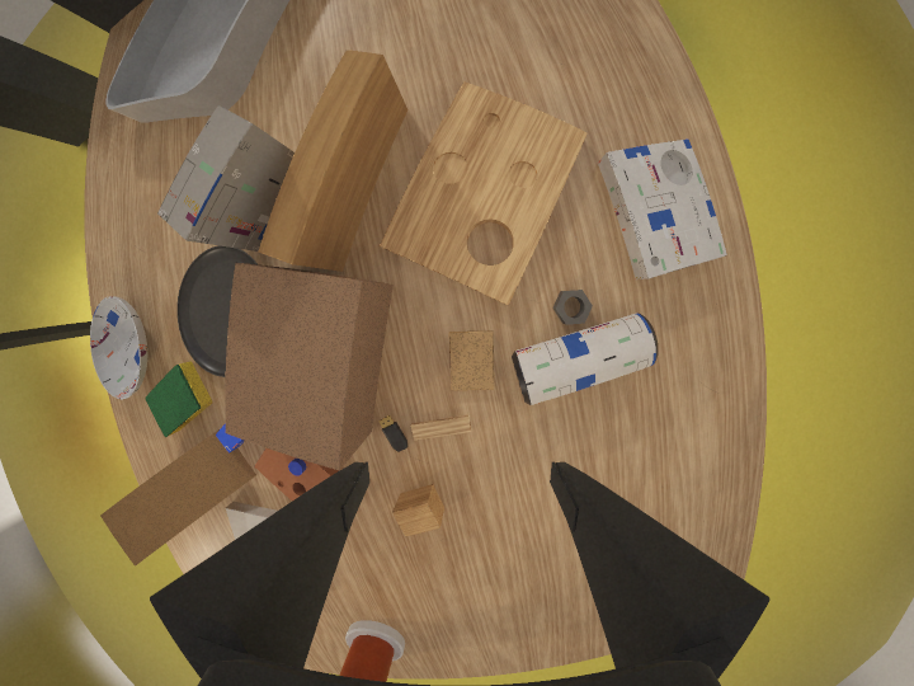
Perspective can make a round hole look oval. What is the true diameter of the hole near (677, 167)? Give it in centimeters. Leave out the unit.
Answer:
3.8
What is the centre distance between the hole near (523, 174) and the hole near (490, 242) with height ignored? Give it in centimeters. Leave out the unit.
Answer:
7.5
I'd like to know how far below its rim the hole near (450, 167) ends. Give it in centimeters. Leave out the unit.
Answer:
0.4
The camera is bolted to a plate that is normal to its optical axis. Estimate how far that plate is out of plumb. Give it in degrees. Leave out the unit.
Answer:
82
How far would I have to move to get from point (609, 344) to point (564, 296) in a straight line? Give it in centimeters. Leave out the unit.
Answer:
6.4
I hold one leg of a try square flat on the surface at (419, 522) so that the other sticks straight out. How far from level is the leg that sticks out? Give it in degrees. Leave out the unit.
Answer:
90
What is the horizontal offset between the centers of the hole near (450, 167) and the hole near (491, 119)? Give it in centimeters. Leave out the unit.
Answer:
6.7
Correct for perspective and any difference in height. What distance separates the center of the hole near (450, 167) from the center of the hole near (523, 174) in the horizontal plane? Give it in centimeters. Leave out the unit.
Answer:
7.0
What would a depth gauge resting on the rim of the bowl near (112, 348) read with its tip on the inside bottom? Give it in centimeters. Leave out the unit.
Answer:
3.6
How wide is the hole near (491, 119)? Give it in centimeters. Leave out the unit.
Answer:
1.7
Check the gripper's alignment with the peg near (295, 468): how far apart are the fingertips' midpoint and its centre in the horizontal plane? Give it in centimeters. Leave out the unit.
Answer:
22.6
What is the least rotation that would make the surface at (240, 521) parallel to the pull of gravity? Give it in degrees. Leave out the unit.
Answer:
90
